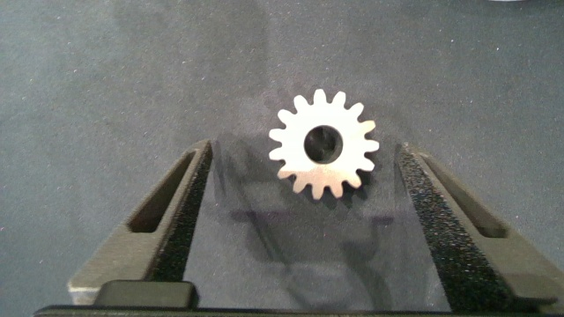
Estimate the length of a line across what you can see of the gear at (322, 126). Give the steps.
True size: about 3.8 cm
Opposite edges: (321, 90), (325, 186)
Size in pixels = sqrt((325 - 321)^2 + (186 - 90)^2) = 96 px
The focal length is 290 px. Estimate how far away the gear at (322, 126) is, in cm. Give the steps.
Depth = focal length * true size / size in pixels = 290 * 3.8 / 96 = 11.5 cm
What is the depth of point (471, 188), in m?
0.138
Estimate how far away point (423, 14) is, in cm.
13.4
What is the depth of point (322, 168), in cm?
11.4
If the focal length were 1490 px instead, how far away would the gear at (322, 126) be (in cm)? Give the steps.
Depth = focal length * true size / size in pixels = 1490 * 3.8 / 96 = 59.0 cm
